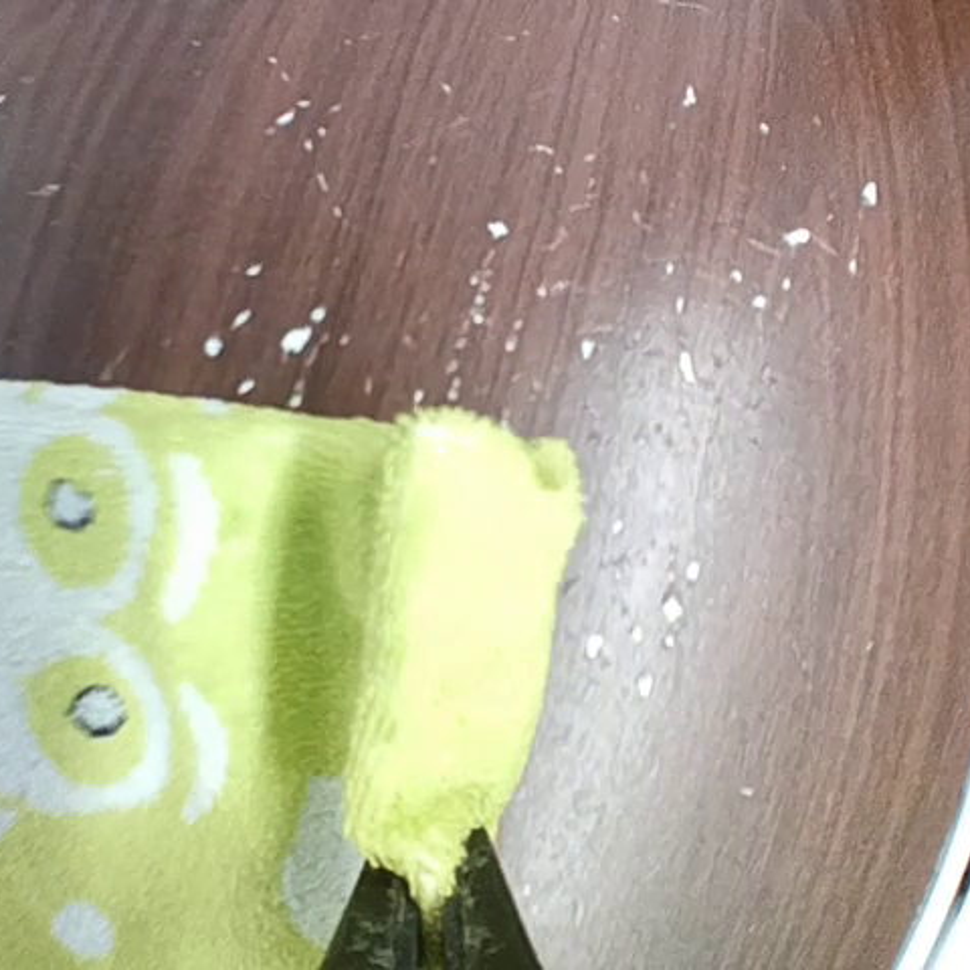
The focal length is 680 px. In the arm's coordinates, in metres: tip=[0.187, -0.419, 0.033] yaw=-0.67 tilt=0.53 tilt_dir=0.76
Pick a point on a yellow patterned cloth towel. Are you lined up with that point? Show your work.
Yellow patterned cloth towel: pixel (108, 651)
Where the gripper would land: (421, 806)
Offset right in the picture ≈ -0.054 m
Offset up in the picture ≈ 0.029 m
Picture right, in the arm's axes = (cos(yaw), sin(yaw)) = (cos(-0.67), sin(-0.67)) = (0.784, -0.621)
Picture up, in the arm's axes = (-sin(yaw), cos(yaw)) = (0.621, 0.784)
Move = offset right · picture right + offset up · picture up = -0.054 · (0.784, -0.621) + 0.029 · (0.621, 0.784) = (-0.024, 0.056) m
Target = tip + move = (0.187, -0.419) + (-0.024, 0.056) = (0.163, -0.363) m
Distance to move = √((-0.024)² + 0.056²) = 0.061 m
Lined up (within 0.02 m)? 0.061 ≥ 0.02, so no
